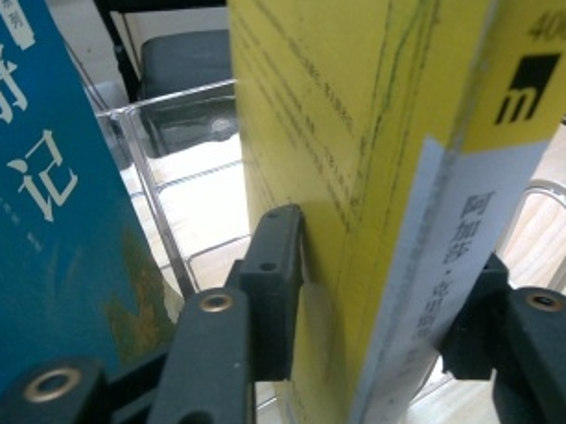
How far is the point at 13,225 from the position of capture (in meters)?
0.116

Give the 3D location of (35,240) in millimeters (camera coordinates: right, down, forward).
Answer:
(-73, 8, 125)

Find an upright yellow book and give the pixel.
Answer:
(371, 176)

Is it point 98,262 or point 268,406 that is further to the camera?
point 268,406

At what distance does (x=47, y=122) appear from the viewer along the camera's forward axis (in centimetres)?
13.4

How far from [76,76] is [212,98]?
56 millimetres

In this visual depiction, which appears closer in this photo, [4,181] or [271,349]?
[271,349]

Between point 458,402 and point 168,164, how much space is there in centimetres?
20.0

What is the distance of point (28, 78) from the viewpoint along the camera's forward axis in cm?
12.6

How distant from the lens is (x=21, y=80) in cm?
12.3

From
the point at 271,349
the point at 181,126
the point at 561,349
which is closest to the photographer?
the point at 561,349

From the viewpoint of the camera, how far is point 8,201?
4.54 inches

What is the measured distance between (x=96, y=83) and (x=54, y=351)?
1345 millimetres

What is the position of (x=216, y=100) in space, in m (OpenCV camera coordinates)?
(-0.030, -0.052, 0.188)

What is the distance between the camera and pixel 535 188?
0.176m

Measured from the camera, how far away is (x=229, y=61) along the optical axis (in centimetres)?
105.0

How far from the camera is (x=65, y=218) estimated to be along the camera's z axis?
14.1 cm

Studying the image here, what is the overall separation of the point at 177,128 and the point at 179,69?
3.023 feet
